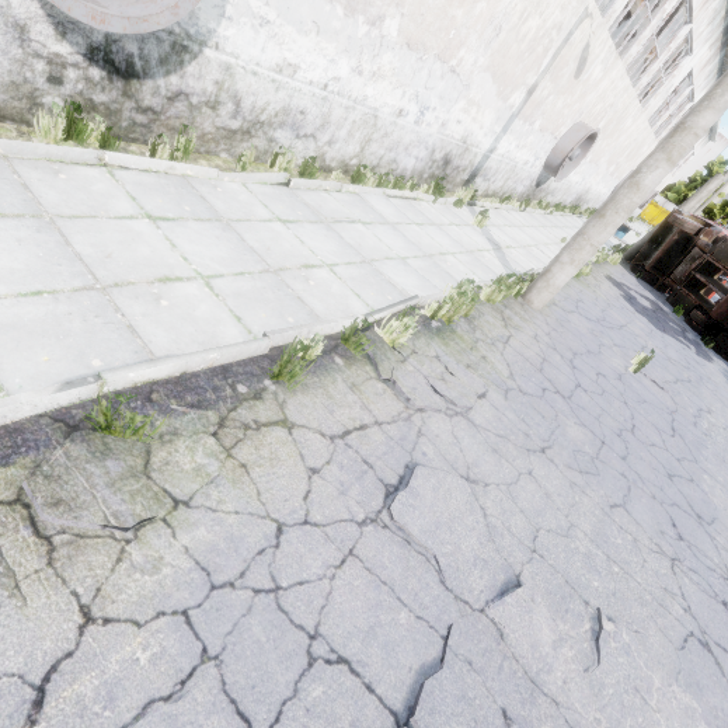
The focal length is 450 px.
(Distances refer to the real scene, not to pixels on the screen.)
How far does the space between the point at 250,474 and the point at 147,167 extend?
4.32m

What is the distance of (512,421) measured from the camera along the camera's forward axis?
5.50 meters

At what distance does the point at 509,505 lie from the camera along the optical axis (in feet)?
14.2

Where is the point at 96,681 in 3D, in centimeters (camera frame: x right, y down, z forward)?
(-118, 139, 192)

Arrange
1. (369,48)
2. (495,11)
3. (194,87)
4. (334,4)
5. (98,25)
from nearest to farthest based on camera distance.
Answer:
(98,25) < (194,87) < (334,4) < (369,48) < (495,11)

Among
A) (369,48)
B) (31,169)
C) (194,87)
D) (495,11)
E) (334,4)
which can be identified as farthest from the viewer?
(495,11)

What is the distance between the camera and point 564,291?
11.7 m

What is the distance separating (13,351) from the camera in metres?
2.77

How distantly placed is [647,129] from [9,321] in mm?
31880

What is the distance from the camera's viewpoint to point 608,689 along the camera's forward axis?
3.39 metres

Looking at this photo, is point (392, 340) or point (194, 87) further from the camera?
point (194, 87)

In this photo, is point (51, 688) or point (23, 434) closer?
point (51, 688)

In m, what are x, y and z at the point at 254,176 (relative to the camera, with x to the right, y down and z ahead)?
(-1.66, -2.83, 6.60)

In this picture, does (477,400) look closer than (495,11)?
Yes

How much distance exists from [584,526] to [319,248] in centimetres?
456

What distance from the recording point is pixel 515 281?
8367 millimetres

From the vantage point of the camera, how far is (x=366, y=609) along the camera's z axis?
9.31 ft

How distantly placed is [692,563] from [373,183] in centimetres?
813

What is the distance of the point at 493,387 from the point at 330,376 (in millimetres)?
2516

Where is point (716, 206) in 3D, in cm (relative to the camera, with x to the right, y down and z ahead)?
(5213, -2351, 7046)

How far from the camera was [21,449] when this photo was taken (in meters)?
2.39

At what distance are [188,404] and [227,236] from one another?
2710 millimetres

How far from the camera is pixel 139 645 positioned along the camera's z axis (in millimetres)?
2087
